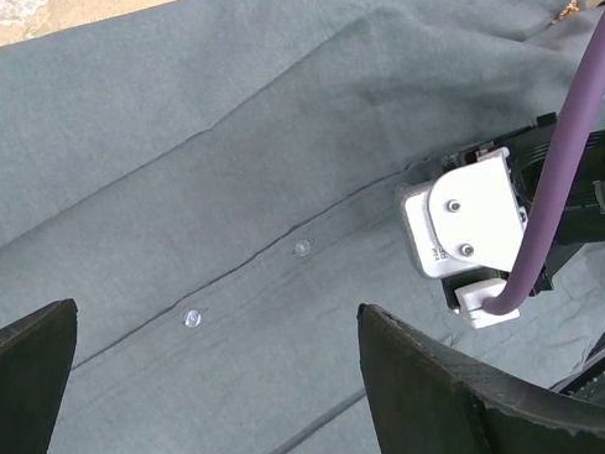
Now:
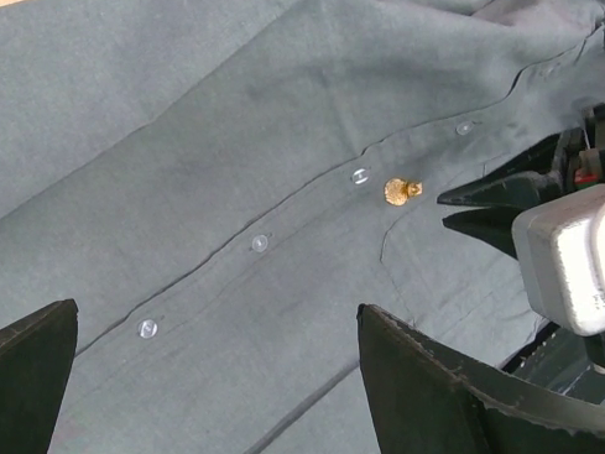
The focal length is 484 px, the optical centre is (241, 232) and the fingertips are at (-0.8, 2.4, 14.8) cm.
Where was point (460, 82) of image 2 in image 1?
[506, 103]
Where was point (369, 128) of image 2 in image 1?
[413, 145]
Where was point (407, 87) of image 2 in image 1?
[453, 107]
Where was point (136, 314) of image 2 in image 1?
[183, 304]
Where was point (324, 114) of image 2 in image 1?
[370, 130]
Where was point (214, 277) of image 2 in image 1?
[257, 276]
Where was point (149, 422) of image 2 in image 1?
[187, 407]
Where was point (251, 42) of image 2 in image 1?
[304, 60]
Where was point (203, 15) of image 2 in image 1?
[261, 34]
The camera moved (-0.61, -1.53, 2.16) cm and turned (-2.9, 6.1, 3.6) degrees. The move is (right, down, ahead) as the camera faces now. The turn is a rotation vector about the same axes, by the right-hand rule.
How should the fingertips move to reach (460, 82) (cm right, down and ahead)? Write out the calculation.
Same point in image 1: (506, 103)
Lens distortion: small
With the camera's turn undone = (506, 103) rotated by (2.9, -6.1, -3.6) degrees = (437, 69)
Disparity in x = 437 - 460 = -23 px
Pixels from centre = 437 - 241 = 196 px
Depth = (focal length * move right - pixels from centre * move ahead) / disparity = (484 * (-0.61) - 196 * 2.16) / (-23) = (-295.24 - 423.36) / (-23) = -718.6 / (-23) = 31.2 cm
Right of the camera ≈ 14.3 cm
Down from the camera ≈ -9.8 cm
Offset = (right, down, depth) - fingertips = (14.3, -9.8, 31.2) - (-0.8, 2.4, 14.8) = (15.1, -12.2, 16.4) cm
Would closing now pinch that exact spot? no
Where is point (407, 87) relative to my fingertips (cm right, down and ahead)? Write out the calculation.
Same point in image 1: (453, 107)
Lens distortion: small
With the camera's turn undone = (453, 107) rotated by (2.9, -6.1, -3.6) degrees = (388, 75)
Disparity in x = 388 - 407 = -19 px
Pixels from centre = 388 - 241 = 147 px
Depth = (focal length * move right - pixels from centre * move ahead) / disparity = (484 * (-0.61) - 147 * 2.16) / (-19) = (-295.24 - 317.52) / (-19) = -612.76 / (-19) = 32.3 cm
Right of the camera ≈ 11.2 cm
Down from the camera ≈ -9.8 cm
Offset = (right, down, depth) - fingertips = (11.2, -9.8, 32.3) - (-0.8, 2.4, 14.8) = (12.0, -12.2, 17.5) cm
Would closing now pinch that exact spot? no
